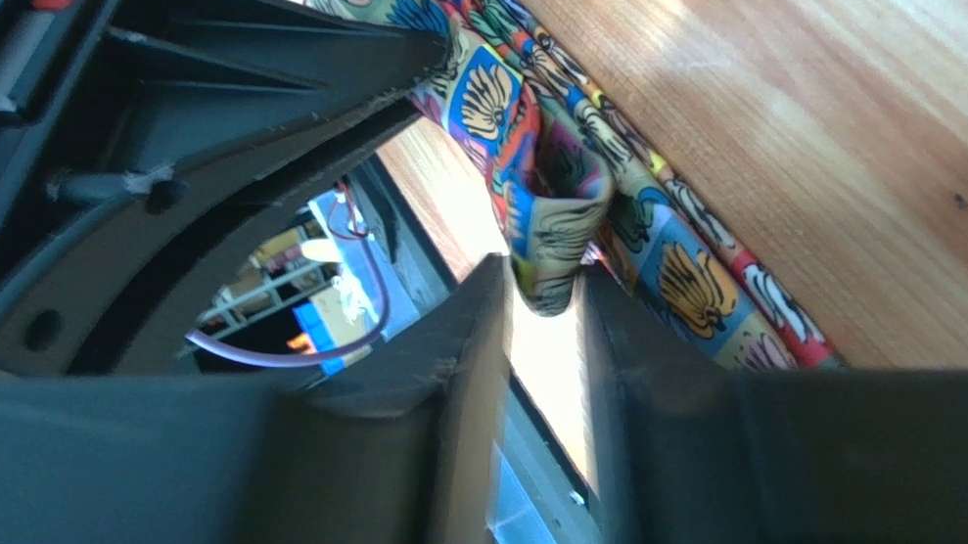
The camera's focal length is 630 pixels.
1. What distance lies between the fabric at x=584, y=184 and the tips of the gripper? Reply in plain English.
The straight-line distance between the gripper tips and the fabric at x=584, y=184 is 2.6 centimeters.
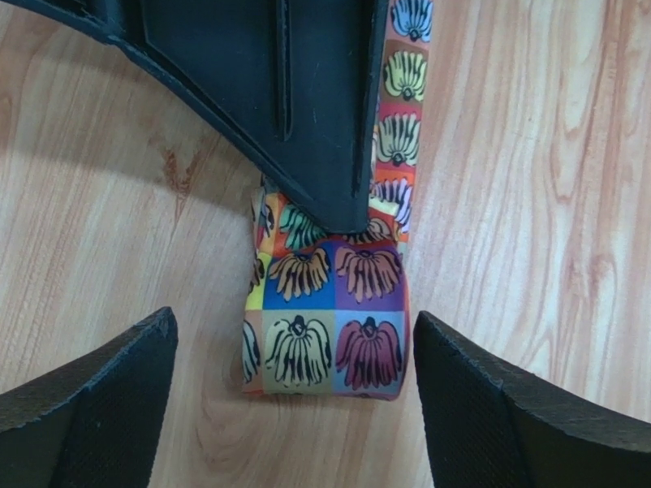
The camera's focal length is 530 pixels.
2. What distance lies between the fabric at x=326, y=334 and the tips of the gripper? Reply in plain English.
The straight-line distance between the gripper tips and the fabric at x=326, y=334 is 2.2 centimeters.
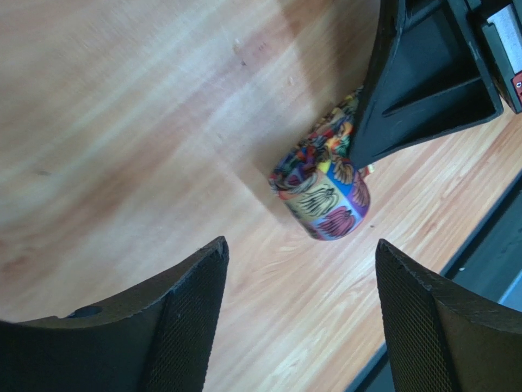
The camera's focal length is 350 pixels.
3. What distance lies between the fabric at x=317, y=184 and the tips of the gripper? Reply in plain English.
The straight-line distance between the gripper tips and the fabric at x=317, y=184 is 3.9 centimeters.
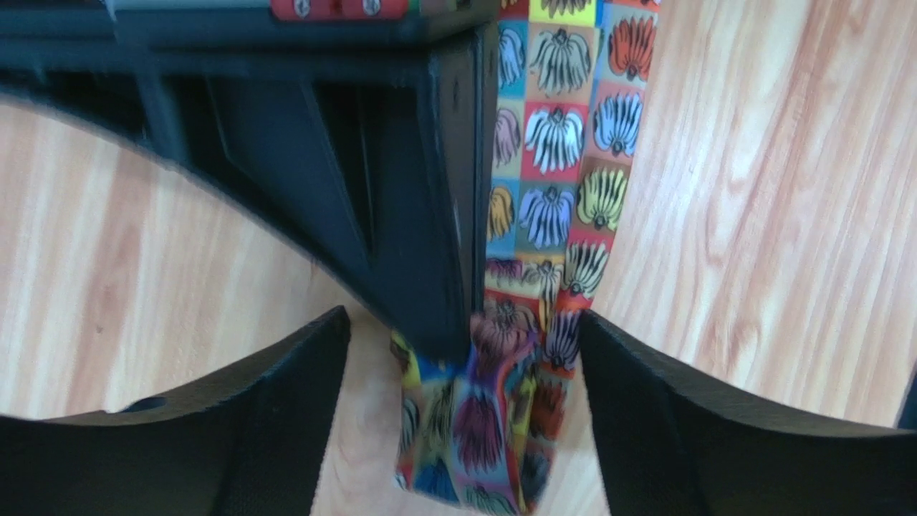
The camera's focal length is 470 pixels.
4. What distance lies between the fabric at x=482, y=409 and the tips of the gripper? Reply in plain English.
The straight-line distance between the gripper tips and the fabric at x=482, y=409 is 3.4 centimeters.
